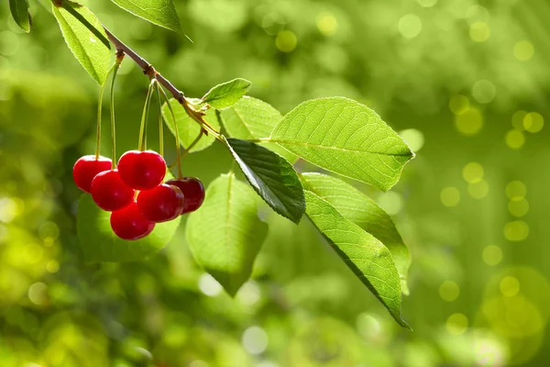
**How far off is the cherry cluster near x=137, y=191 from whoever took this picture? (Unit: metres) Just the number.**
0.482

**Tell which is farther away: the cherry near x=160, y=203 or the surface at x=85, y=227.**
surface at x=85, y=227

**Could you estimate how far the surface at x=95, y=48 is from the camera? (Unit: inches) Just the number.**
16.9

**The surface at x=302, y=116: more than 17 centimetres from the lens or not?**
yep

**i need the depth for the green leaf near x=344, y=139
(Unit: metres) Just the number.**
0.420

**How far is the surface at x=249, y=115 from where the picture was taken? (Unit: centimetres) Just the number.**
48.1

